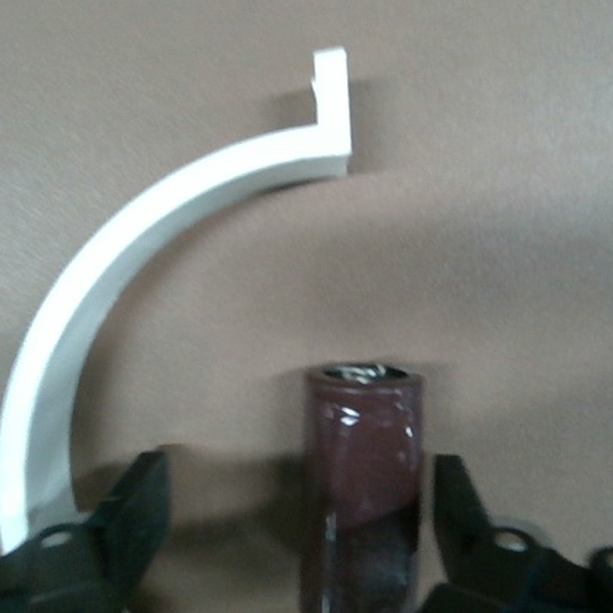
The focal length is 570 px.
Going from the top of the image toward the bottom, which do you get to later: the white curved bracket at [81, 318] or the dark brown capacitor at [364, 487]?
the dark brown capacitor
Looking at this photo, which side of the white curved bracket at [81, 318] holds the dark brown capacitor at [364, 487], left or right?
right
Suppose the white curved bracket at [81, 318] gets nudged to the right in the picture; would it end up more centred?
yes
